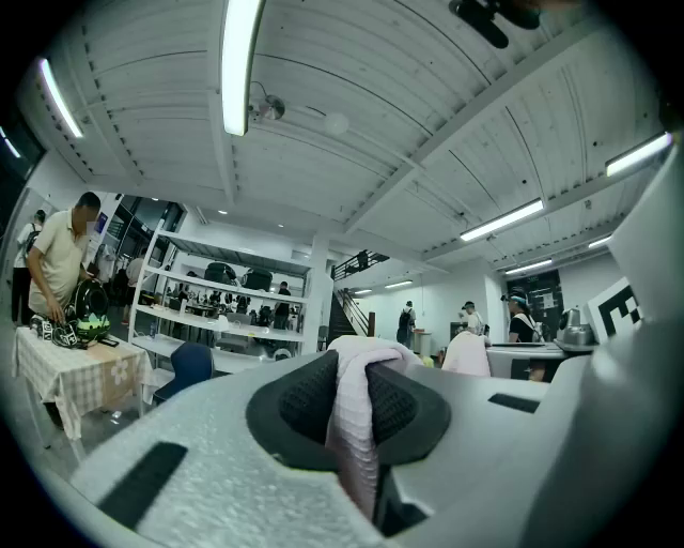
What distance is the surface at (306, 219) from the camera at?
a. 1.14 meters
b. 0.52 meters
c. 5.48 meters
d. 2.50 meters
d. 2.50 meters
Tell me how far into the scene the surface at (275, 194) sits, measured from the camera.
a. 2.14 meters
b. 3.09 meters
a. 2.14 meters
Give the depth of the surface at (377, 180) relative to the camera.
a. 1.76 meters
b. 1.00 meters
a. 1.76 meters
How far from the surface at (456, 226) is the surface at (377, 180)?
a. 3.35 meters
b. 0.80 meters
c. 1.64 meters
d. 6.83 meters
c. 1.64 meters
how far behind the surface at (244, 264), depth-wise, is the surface at (356, 210)?
a. 0.17 meters
b. 0.36 meters
c. 0.08 meters
d. 0.04 meters
b. 0.36 meters
